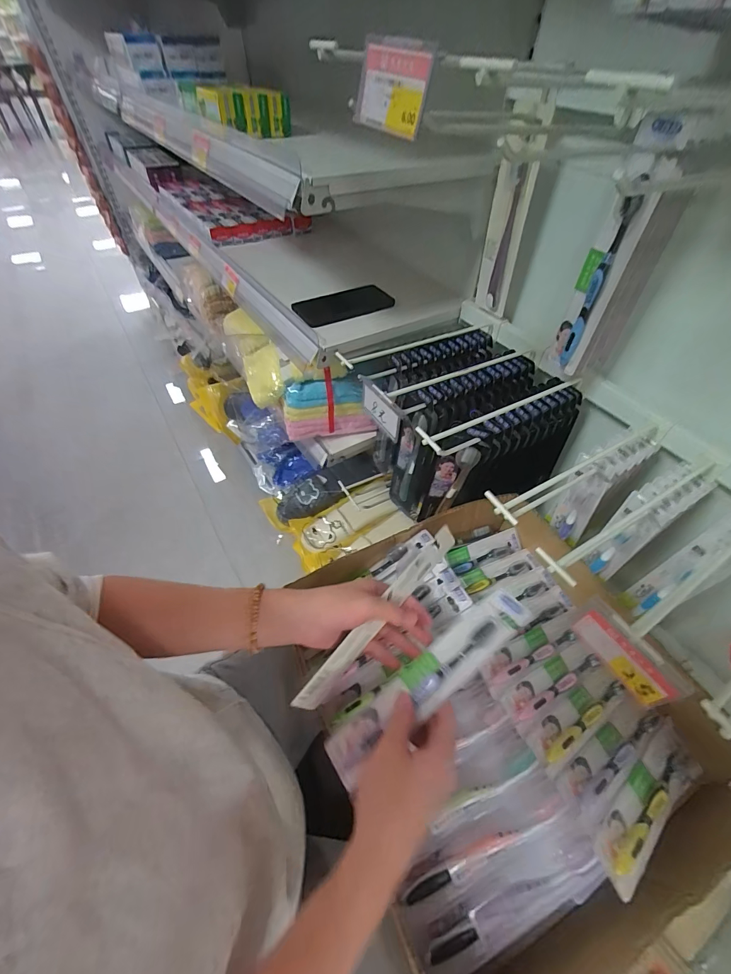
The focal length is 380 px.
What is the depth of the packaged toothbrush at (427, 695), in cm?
36.4
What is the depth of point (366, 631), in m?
0.389
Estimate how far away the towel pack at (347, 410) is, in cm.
71.4
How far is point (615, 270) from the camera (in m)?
0.392
